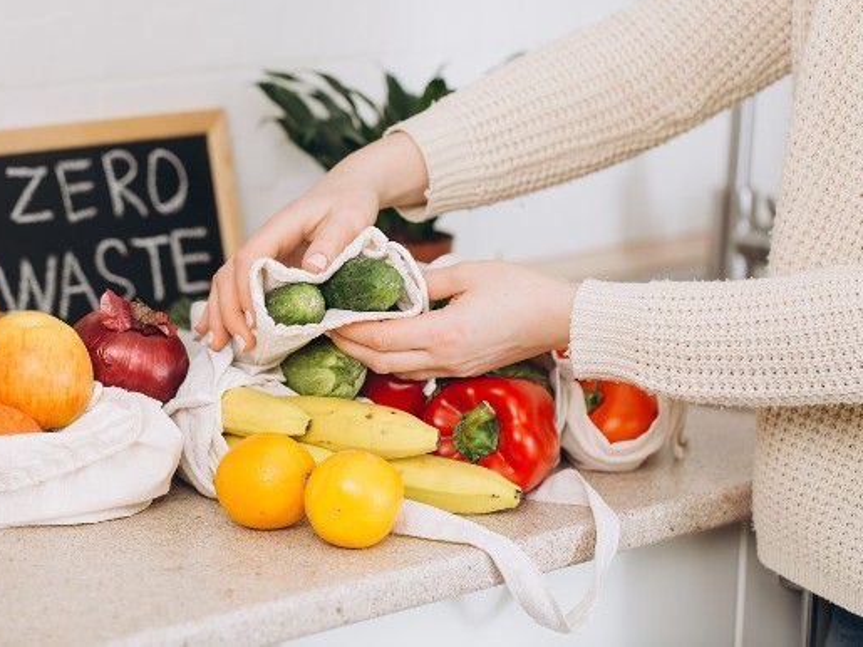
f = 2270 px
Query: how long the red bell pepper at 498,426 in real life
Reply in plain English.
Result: around 0.10 m
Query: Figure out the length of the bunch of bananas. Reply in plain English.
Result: It's 0.22 m long.
